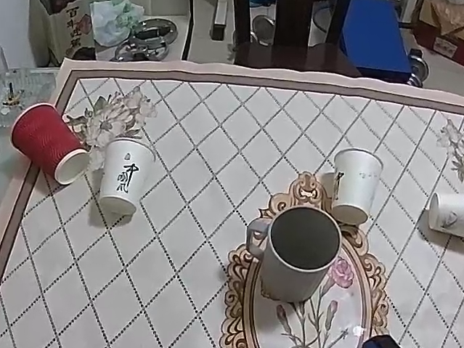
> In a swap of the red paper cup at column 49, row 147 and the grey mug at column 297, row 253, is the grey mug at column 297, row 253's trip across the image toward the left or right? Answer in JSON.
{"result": "left"}
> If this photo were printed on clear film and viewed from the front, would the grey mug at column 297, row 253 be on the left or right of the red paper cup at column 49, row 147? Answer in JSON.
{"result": "right"}
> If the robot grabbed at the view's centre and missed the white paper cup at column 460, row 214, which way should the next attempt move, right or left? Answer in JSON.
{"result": "right"}
